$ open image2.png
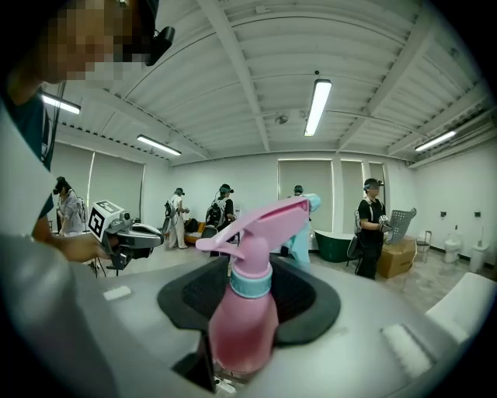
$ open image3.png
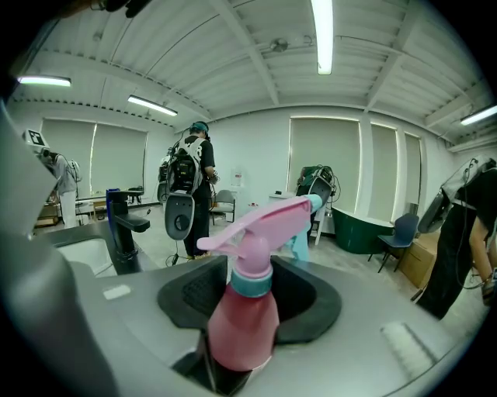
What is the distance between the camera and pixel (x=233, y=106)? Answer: 2.60 metres
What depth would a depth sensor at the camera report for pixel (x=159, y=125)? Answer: 3.30 metres
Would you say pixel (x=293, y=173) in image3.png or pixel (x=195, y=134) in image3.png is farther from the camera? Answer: pixel (x=293, y=173) in image3.png
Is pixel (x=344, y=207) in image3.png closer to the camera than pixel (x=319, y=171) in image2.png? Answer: yes
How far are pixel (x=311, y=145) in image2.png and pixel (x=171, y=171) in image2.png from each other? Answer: 5.06 metres
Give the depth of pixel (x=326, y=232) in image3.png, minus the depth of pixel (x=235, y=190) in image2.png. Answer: -1.41 metres
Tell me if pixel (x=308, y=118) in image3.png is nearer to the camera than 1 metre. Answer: no
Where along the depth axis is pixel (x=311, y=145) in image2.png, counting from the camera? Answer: 2.81 metres
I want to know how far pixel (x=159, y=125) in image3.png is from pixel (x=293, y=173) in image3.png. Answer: 4.82 metres
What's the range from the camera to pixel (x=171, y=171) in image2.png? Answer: 4.30 metres
